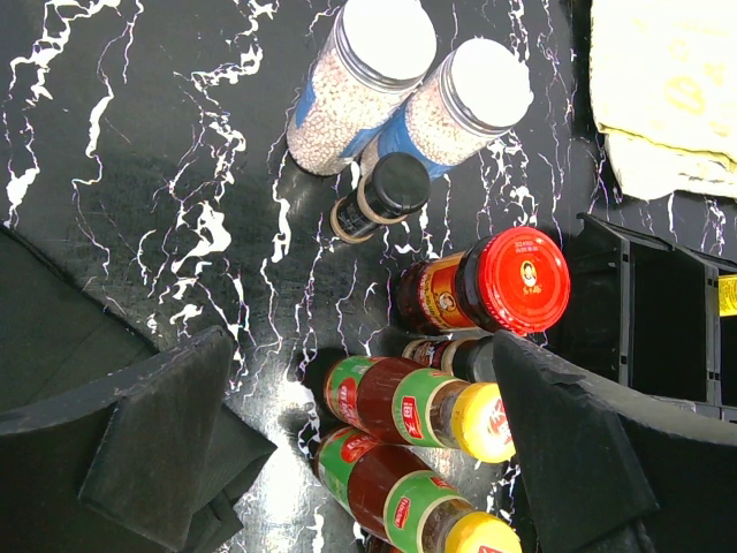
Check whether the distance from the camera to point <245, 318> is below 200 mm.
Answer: Nope
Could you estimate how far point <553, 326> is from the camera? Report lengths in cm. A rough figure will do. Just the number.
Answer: 45
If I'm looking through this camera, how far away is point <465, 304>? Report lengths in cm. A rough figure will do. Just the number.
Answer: 29
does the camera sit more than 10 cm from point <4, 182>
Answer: Yep
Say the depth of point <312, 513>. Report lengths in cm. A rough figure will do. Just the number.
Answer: 34
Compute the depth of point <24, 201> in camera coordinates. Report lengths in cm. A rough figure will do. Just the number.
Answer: 30
